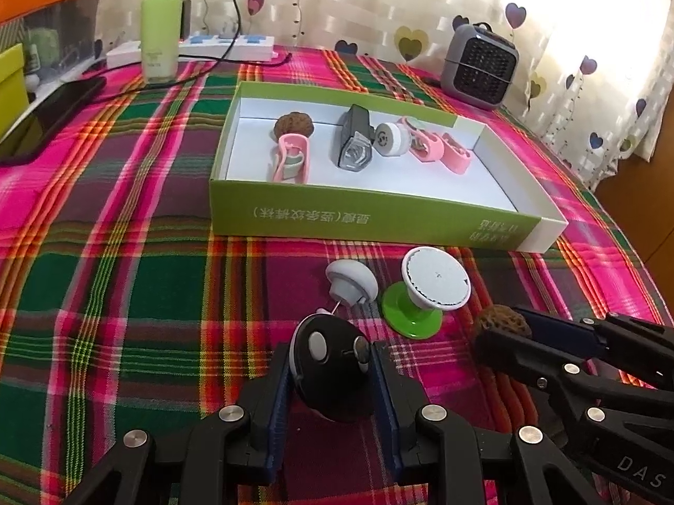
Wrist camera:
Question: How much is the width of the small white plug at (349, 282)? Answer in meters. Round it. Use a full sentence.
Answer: For the small white plug at (349, 282), the width is 0.02 meters.

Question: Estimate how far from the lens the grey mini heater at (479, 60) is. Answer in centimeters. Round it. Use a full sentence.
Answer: Measured from the camera, the grey mini heater at (479, 60) is 38 centimeters away.

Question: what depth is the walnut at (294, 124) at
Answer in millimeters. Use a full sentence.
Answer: The walnut at (294, 124) lies at roughly 215 millimeters from the camera.

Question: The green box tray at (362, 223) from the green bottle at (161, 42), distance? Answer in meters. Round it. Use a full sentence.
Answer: The real-world distance between the green box tray at (362, 223) and the green bottle at (161, 42) is approximately 0.31 meters.

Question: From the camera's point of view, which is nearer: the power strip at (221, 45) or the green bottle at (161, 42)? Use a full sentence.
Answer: The nearer to the camera, of the power strip at (221, 45) and the green bottle at (161, 42), is the green bottle.

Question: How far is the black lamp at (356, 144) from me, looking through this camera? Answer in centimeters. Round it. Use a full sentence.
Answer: The distance from the camera to the black lamp at (356, 144) is 21 centimeters.

